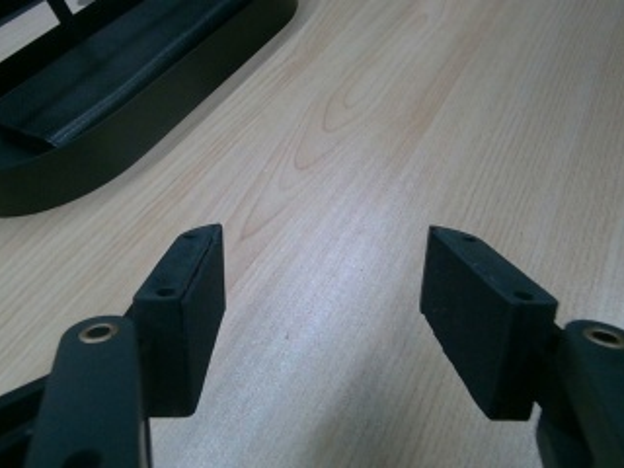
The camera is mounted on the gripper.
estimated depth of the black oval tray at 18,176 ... 0.201 meters
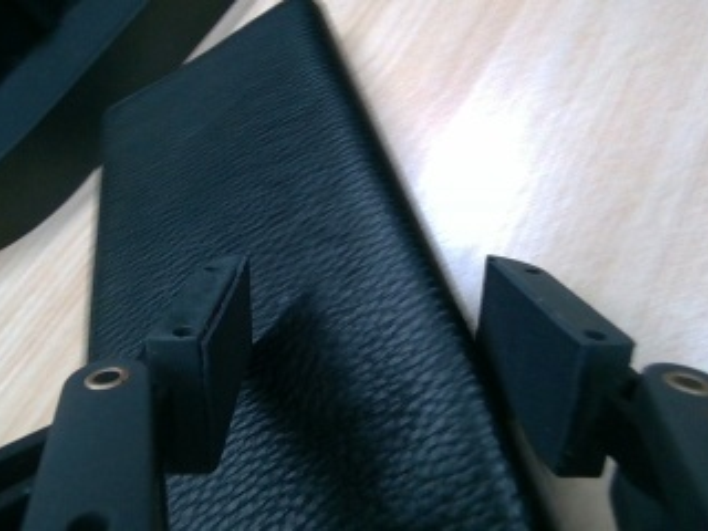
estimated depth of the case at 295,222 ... 0.125 meters
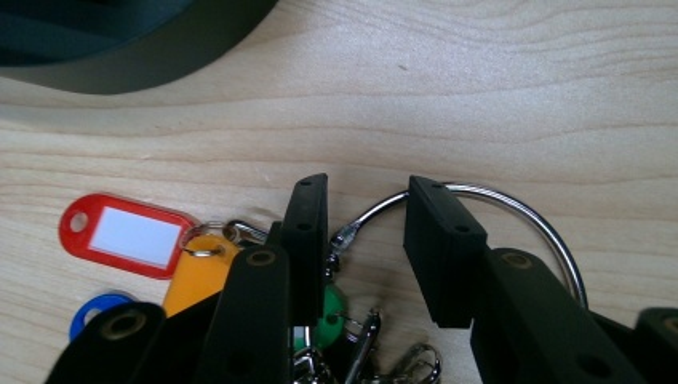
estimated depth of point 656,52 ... 0.104 meters
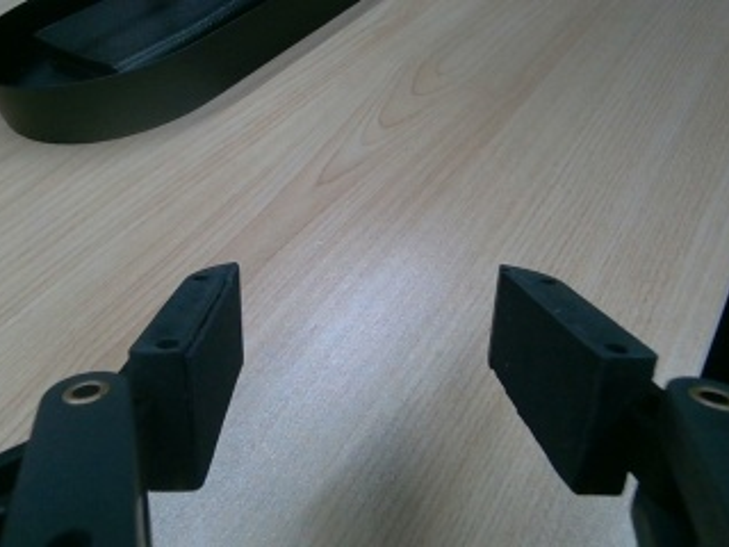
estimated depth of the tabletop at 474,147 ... 0.211 meters
